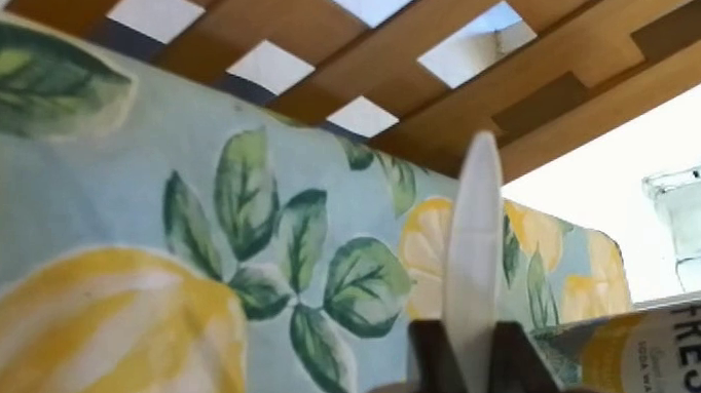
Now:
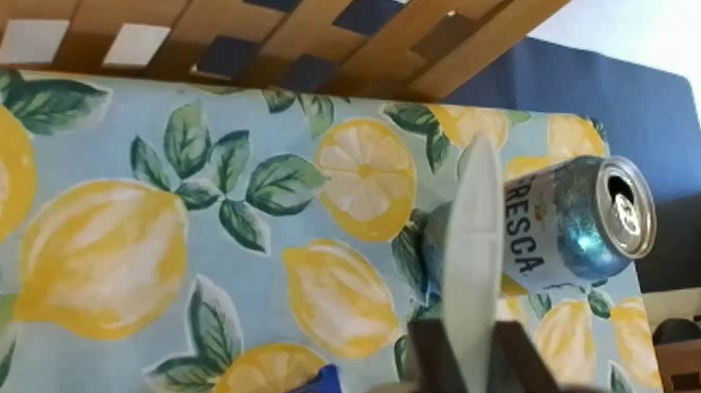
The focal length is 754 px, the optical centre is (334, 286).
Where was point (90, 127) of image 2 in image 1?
[100, 137]
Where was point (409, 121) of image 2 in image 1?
hidden
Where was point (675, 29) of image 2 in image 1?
hidden
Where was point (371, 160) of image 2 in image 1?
hidden
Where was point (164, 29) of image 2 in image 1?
[196, 8]
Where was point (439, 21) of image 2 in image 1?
[547, 81]
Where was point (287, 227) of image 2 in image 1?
[373, 356]
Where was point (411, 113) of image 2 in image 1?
hidden
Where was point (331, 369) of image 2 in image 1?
out of view
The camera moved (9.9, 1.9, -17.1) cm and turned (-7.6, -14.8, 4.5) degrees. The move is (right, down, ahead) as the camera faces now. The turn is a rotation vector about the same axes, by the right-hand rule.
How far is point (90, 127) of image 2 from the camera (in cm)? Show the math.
In image 1: (100, 137)
Lens distortion: small
With the camera's turn undone = (100, 137) rotated by (7.6, 14.8, -4.5) degrees = (283, 50)
Disparity in x = 283 - 90 = 193 px
Pixels from centre = 283 - 334 = -51 px
Depth = (focal length * move right - pixels from centre * move ahead) / disparity = (754 * 9.9 - (-51) * (-17.1)) / 193 = (7464.6 - 872.1) / 193 = 6592.5 / 193 = 34.2 cm
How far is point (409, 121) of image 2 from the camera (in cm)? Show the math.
In image 1: hidden, so can't triangulate
Estimated depth ≈ 47.2 cm
